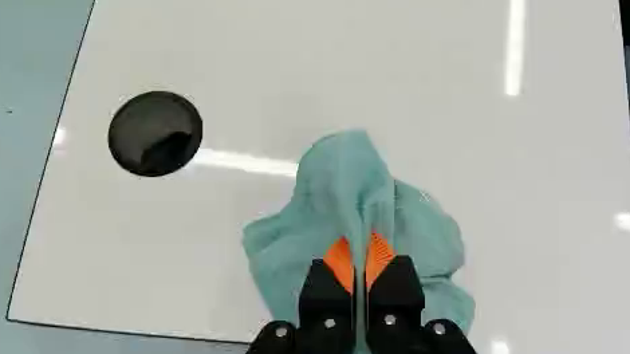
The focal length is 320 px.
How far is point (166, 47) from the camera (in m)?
0.335
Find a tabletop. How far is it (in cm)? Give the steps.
Location: (330, 6)
Opposite edges: (72, 76), (627, 116)
Size in pixels = √((627 - 72)² + (116 - 76)²) = 556 px
Physical size ≈ 60.1 cm
Depth = focal length · physical size / size in pixels = 320 · 60.1 / 556 = 34.6 cm
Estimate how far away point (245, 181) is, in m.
0.315
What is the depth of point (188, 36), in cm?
33.9
